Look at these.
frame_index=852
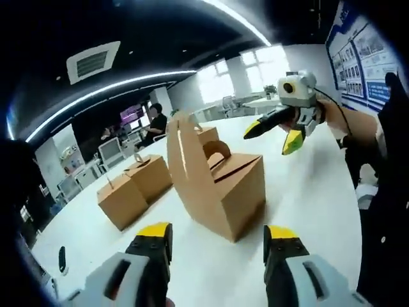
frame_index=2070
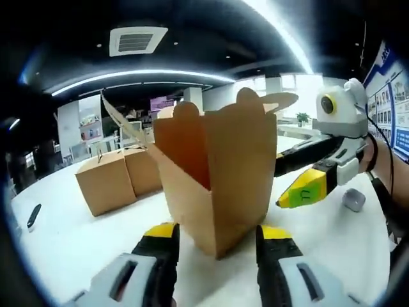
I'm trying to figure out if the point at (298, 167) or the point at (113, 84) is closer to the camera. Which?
The point at (298, 167)

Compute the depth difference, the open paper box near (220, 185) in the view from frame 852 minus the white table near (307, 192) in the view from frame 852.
-4.8 cm

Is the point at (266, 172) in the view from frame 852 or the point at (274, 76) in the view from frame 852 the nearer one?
The point at (266, 172) in the view from frame 852

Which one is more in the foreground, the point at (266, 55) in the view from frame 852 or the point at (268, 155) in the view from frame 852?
The point at (268, 155) in the view from frame 852

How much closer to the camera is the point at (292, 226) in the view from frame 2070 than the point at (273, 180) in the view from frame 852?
11.5 cm

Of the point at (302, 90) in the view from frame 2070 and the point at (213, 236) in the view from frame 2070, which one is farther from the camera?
The point at (302, 90) in the view from frame 2070

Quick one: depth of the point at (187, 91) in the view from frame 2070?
538.2 cm

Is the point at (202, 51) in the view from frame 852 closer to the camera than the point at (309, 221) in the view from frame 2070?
No

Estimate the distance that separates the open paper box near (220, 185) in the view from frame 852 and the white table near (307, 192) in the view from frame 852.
16.4 cm

